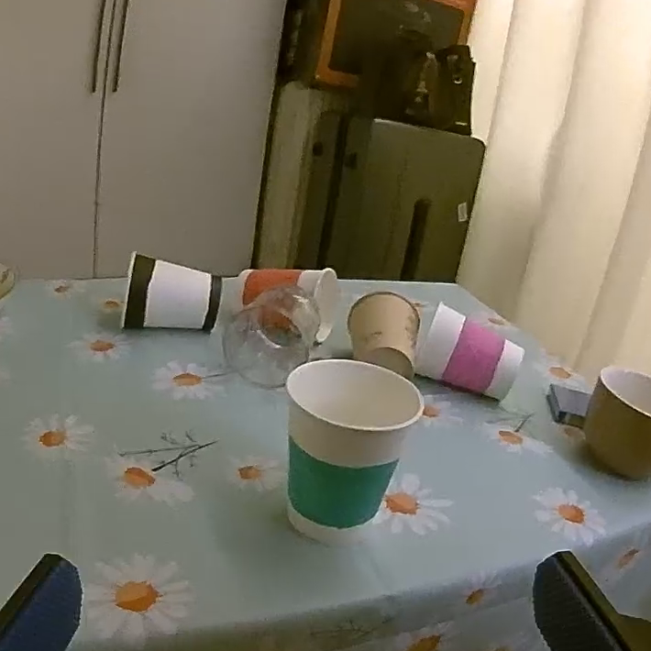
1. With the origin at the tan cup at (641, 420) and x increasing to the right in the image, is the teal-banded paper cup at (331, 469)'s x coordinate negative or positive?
negative
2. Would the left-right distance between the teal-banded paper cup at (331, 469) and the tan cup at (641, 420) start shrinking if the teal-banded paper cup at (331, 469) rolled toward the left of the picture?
no
